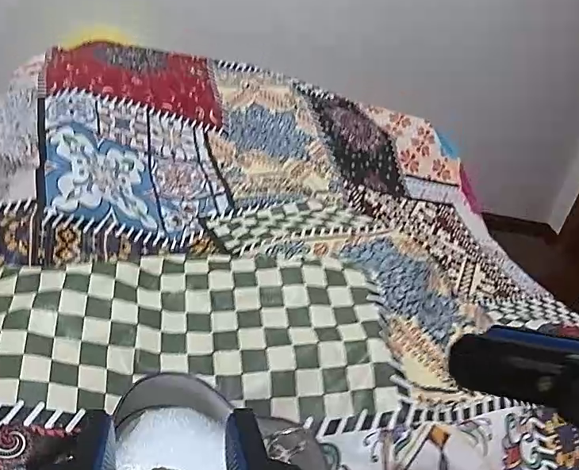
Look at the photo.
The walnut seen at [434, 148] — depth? I don't see the walnut anywhere in the frame.
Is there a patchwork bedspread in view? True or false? true
